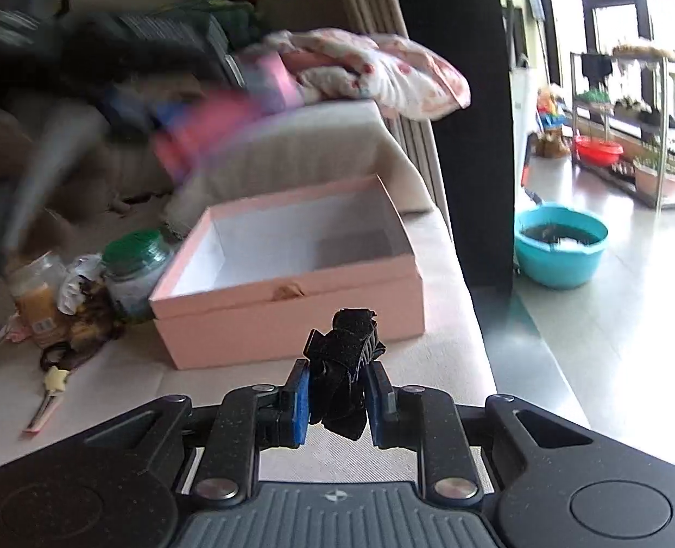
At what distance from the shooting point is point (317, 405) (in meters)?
0.11

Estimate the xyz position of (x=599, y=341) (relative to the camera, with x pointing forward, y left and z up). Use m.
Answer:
(0.963, -0.741, -0.190)

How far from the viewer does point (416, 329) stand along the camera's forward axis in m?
0.28

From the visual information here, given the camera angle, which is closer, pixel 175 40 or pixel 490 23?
pixel 175 40

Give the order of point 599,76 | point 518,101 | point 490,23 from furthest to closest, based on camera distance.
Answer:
point 599,76
point 518,101
point 490,23

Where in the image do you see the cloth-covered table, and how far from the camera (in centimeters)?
(124, 374), 30.4 centimeters

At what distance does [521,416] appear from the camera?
79 millimetres

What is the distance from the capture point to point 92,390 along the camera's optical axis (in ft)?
0.95

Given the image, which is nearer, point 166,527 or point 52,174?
point 166,527

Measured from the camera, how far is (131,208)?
3.344ft

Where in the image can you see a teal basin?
[561, 243]

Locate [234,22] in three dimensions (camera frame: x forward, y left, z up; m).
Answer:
(0.905, 0.274, 0.670)

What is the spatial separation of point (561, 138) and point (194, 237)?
9.924ft

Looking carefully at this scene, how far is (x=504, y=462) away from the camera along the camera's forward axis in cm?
6.8

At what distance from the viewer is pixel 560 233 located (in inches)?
52.81

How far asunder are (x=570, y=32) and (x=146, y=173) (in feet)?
11.31

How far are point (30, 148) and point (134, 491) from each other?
14.5 cm

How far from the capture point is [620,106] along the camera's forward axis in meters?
1.71

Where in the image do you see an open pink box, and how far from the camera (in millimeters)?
[286,282], 258 millimeters

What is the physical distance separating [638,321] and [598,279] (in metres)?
0.25
